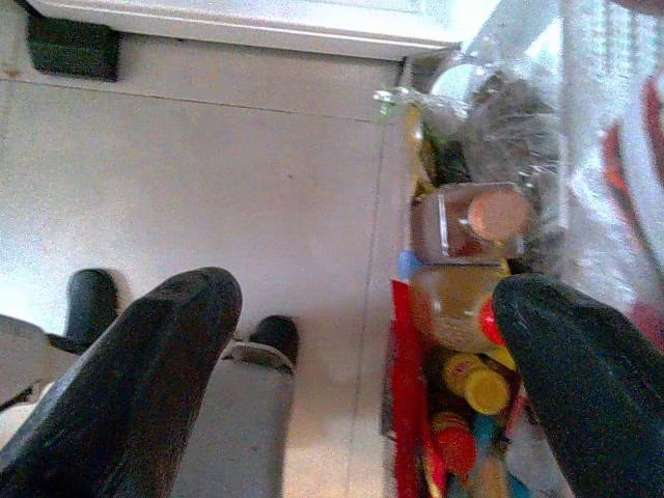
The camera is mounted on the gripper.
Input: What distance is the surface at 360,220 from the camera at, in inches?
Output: approximately 26.1 in
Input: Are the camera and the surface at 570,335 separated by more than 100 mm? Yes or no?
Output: no
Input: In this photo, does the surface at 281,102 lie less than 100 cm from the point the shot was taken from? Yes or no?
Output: yes
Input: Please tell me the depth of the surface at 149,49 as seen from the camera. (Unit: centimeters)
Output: approximately 64.3 cm
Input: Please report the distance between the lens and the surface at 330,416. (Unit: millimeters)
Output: approximately 657 mm
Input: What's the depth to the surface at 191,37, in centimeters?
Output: approximately 62.7 cm
